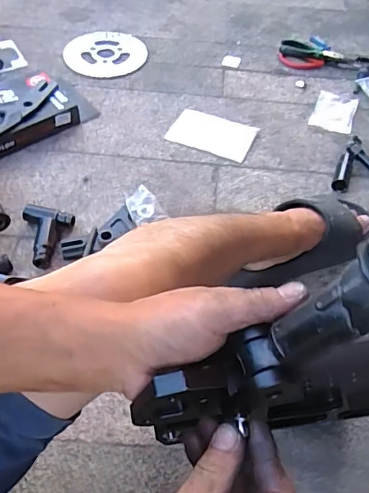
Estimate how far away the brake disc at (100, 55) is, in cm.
102.8
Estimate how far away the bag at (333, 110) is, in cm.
94.6
